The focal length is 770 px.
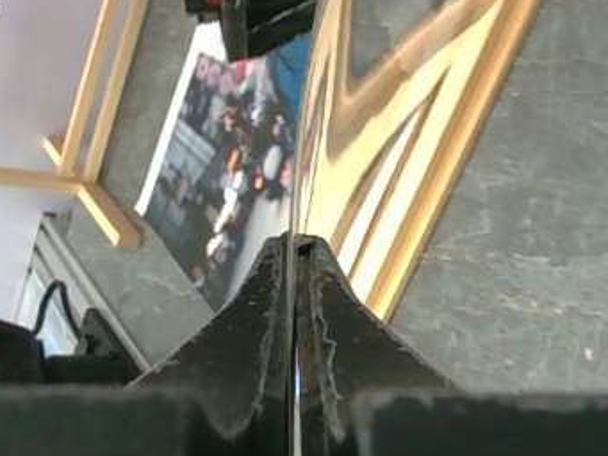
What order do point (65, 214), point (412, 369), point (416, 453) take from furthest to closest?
point (65, 214)
point (412, 369)
point (416, 453)

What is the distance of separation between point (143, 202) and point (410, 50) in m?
0.354

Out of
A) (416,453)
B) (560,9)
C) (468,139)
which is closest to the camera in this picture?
(416,453)

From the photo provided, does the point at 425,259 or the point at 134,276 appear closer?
the point at 425,259

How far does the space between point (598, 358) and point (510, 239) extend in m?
0.072

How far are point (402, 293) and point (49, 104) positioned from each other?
592 millimetres

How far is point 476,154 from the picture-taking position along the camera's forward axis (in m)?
0.411

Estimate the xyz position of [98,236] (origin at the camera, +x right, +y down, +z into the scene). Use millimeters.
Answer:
(-213, 7, 807)

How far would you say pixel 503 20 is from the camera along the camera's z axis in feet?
1.308

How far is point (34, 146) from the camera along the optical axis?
90.8cm

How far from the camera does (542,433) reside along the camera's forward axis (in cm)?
3.3

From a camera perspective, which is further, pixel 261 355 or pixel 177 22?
pixel 177 22

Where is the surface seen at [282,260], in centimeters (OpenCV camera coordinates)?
(-0.3, 0.5, 12.7)

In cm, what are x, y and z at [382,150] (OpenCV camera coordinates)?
(4.7, -4.7, 46.1)

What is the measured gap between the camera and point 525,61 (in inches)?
15.39

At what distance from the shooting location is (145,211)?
2.363 ft

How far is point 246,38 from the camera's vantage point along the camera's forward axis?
1.258 ft

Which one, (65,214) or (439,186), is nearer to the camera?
(439,186)

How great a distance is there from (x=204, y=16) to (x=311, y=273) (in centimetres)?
30.2

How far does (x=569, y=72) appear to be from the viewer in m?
0.369

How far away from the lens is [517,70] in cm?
39.3

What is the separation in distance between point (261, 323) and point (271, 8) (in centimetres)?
30.3

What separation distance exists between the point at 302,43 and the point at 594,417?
1.730ft
